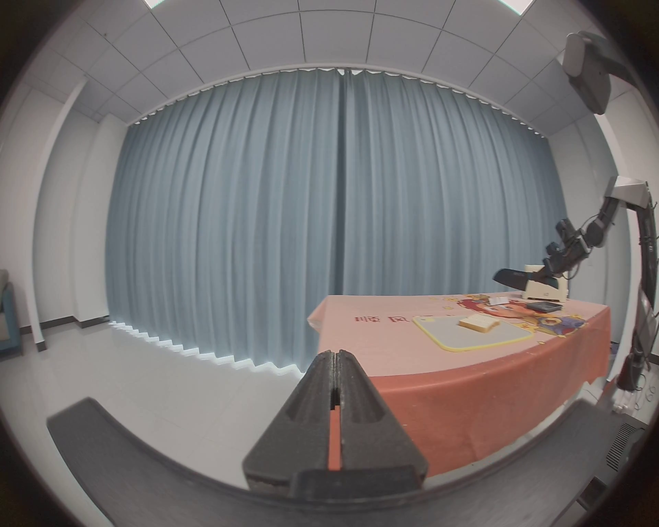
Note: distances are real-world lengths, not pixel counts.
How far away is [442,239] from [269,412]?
169.0 centimetres

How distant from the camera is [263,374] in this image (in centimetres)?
123.6

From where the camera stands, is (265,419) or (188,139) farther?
(188,139)

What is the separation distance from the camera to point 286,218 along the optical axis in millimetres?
1267

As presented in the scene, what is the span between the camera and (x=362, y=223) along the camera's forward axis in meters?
1.27

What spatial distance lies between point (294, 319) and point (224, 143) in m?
1.63

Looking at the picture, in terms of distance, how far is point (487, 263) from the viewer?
123.7cm

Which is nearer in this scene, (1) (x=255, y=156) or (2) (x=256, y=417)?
(2) (x=256, y=417)

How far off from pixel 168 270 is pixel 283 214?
1.22m

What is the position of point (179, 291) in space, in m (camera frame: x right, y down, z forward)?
(-1.350, 0.260, 1.300)

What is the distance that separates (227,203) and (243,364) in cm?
136.2

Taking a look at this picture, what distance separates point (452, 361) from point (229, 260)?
4.744ft

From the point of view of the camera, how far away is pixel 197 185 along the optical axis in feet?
4.15

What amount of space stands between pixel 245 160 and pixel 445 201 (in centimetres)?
164.9

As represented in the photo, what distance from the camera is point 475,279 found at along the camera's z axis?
1.26 m

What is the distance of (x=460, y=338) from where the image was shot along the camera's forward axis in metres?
0.29

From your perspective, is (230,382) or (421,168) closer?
(230,382)

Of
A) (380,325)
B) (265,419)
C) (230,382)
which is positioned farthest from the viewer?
(230,382)

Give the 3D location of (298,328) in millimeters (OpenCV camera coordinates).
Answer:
(-232, 487, 1277)

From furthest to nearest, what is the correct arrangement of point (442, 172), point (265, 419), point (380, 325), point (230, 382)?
point (442, 172)
point (230, 382)
point (265, 419)
point (380, 325)

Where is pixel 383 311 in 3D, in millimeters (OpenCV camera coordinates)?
(163, 148, 518)

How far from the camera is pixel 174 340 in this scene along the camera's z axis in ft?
4.36

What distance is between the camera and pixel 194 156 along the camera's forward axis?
128.2 centimetres
